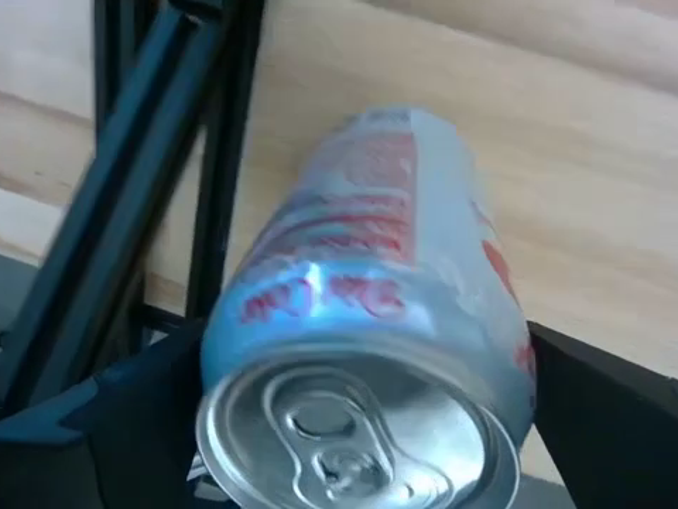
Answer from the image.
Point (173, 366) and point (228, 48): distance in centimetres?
11.3 cm
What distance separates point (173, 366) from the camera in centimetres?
7.9 cm
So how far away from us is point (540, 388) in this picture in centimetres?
9.4 cm
